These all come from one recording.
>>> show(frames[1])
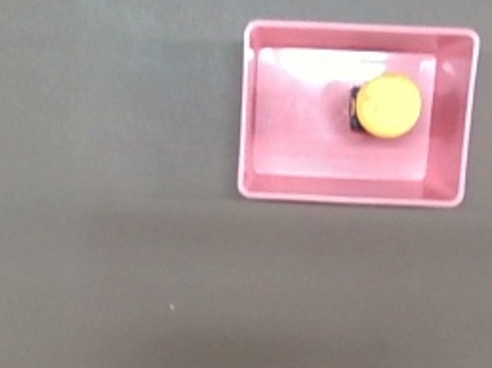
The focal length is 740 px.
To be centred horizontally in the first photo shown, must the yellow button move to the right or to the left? left
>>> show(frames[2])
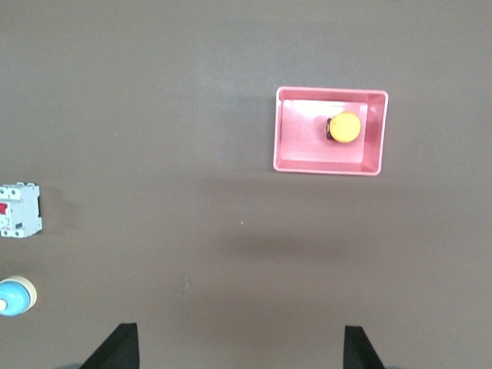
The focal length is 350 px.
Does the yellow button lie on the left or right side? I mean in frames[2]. right
